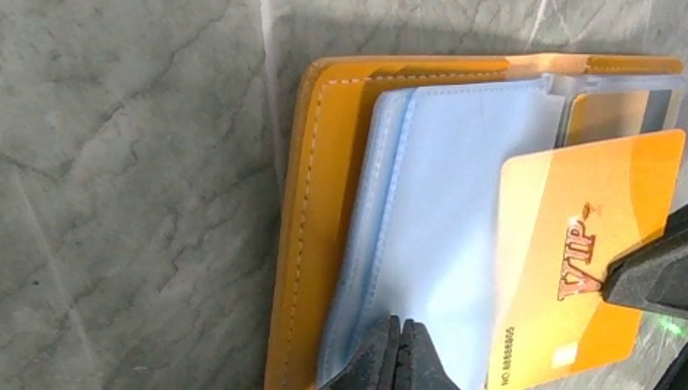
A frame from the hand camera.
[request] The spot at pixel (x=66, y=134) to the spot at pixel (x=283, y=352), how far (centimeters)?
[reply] 6.0 centimeters
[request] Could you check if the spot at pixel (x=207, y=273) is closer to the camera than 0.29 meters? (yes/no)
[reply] Yes
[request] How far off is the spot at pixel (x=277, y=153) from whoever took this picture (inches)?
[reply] 4.8 inches
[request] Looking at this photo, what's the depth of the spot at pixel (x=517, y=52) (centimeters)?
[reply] 15.9 centimeters
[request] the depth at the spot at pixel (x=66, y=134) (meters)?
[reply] 0.098 meters
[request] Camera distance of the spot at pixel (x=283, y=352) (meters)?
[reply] 0.133 meters
